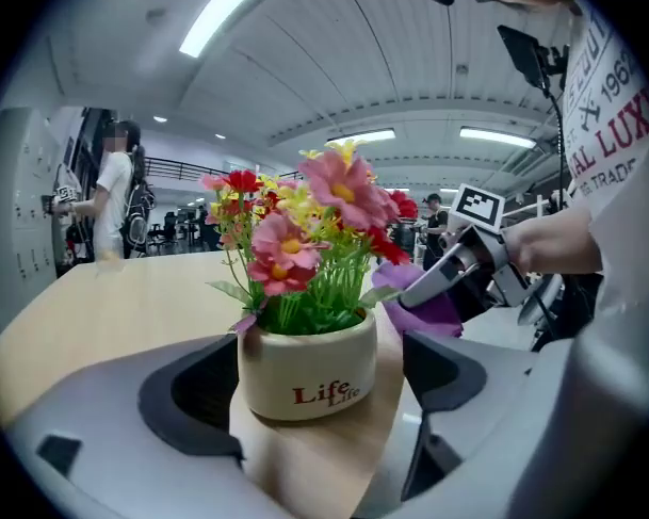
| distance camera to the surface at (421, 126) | 2.1 m |
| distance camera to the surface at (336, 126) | 2.3 m |
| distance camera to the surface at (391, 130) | 2.0 m |
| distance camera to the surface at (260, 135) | 2.8 m |
